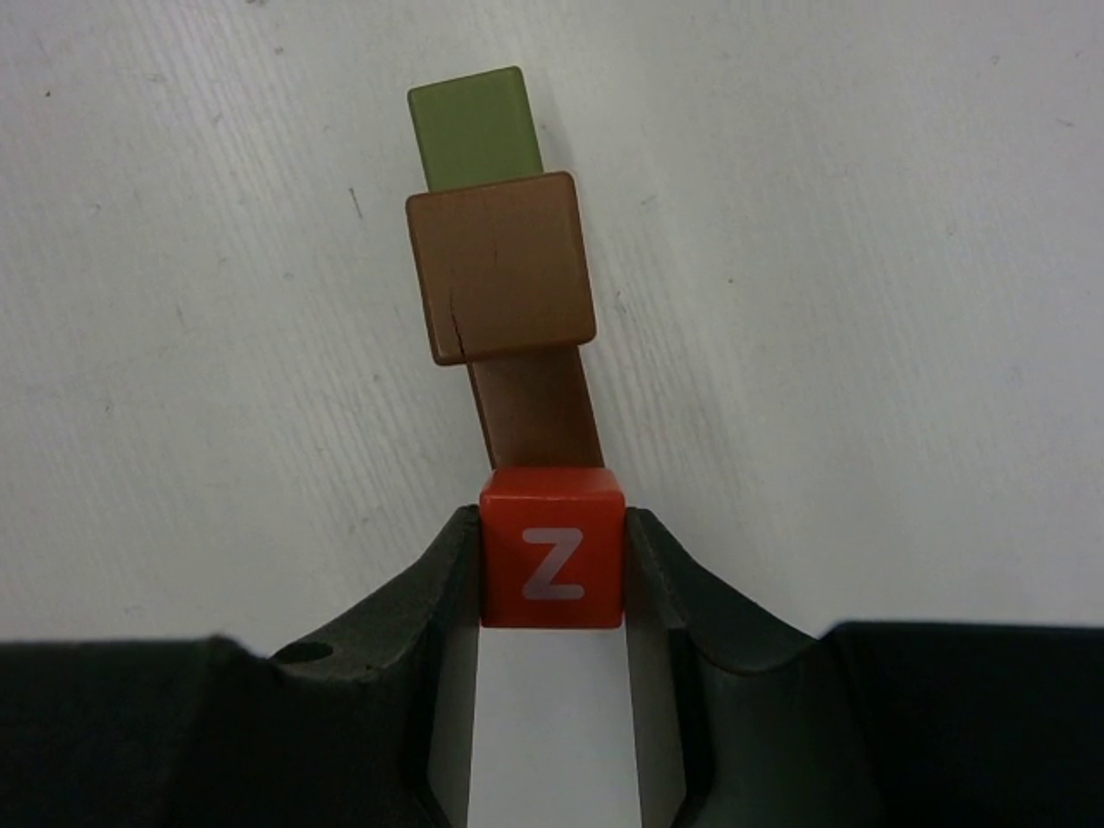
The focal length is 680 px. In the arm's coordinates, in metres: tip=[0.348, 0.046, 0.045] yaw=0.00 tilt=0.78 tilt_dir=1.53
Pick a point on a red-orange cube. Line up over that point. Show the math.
Red-orange cube: at (552, 552)
Spot straight below the gripper: (559, 506)
Gap right in the picture ~ -0.002 m
Gap up in the picture ~ -0.006 m
Picture right, in the arm's axes = (cos(yaw), sin(yaw)) = (cos(0.00), sin(0.00)) = (1.000, 0.000)
Picture up, in the arm's axes = (-sin(yaw), cos(yaw)) = (0.000, 1.000)
Move = gap right * picture right + gap up * picture up = -0.002 * (1.000, 0.000) + (-0.006) * (0.000, 1.000) = (-0.002, -0.006) m
New position = tip + move = (0.348, 0.046) + (-0.002, -0.006) = (0.346, 0.040) m
Length of the move = sqrt((-0.002)**2 + (-0.006)**2) = 0.006 m
Lined up to begin with (within 0.02 m)? 0.006 < 0.02, so yes
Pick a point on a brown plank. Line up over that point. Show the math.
Brown plank: at (537, 413)
Spot straight below the gripper: (559, 506)
Gap right in the picture ~ -0.005 m
Gap up in the picture ~ 0.018 m
Picture right, in the arm's axes = (cos(yaw), sin(yaw)) = (cos(0.00), sin(0.00)) = (1.000, 0.000)
Picture up, in the arm's axes = (-sin(yaw), cos(yaw)) = (0.000, 1.000)
Move = gap right * picture right + gap up * picture up = -0.005 * (1.000, 0.000) + 0.018 * (0.000, 1.000) = (-0.005, 0.018) m
New position = tip + move = (0.348, 0.046) + (-0.005, 0.018) = (0.343, 0.064) m
Length of the move = sqrt((-0.005)**2 + 0.018**2) = 0.019 m
Lined up to begin with (within 0.02 m)? 0.019 < 0.02, so yes
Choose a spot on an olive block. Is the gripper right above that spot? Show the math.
Olive block: at (473, 123)
Spot straight below the gripper: (559, 506)
Gap right in the picture ~ -0.020 m
Gap up in the picture ~ 0.091 m
Picture right, in the arm's axes = (cos(yaw), sin(yaw)) = (cos(0.00), sin(0.00)) = (1.000, 0.000)
Picture up, in the arm's axes = (-sin(yaw), cos(yaw)) = (0.000, 1.000)
Move = gap right * picture right + gap up * picture up = -0.020 * (1.000, 0.000) + 0.091 * (0.000, 1.000) = (-0.020, 0.091) m
New position = tip + move = (0.348, 0.046) + (-0.020, 0.091) = (0.328, 0.137) m
Length of the move = sqrt((-0.020)**2 + 0.091**2) = 0.093 m
Lined up (within 0.02 m)? 0.093 >= 0.02, so no
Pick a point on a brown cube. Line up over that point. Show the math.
Brown cube: at (502, 268)
Spot straight below the gripper: (559, 506)
Gap right in the picture ~ -0.010 m
Gap up in the picture ~ 0.048 m
Picture right, in the arm's axes = (cos(yaw), sin(yaw)) = (cos(0.00), sin(0.00)) = (1.000, 0.000)
Picture up, in the arm's axes = (-sin(yaw), cos(yaw)) = (0.000, 1.000)
Move = gap right * picture right + gap up * picture up = -0.010 * (1.000, 0.000) + 0.048 * (0.000, 1.000) = (-0.010, 0.048) m
New position = tip + move = (0.348, 0.046) + (-0.010, 0.048) = (0.338, 0.094) m
Length of the move = sqrt((-0.010)**2 + 0.048**2) = 0.049 m
Lined up to begin with (within 0.02 m)? 0.049 >= 0.02, so no
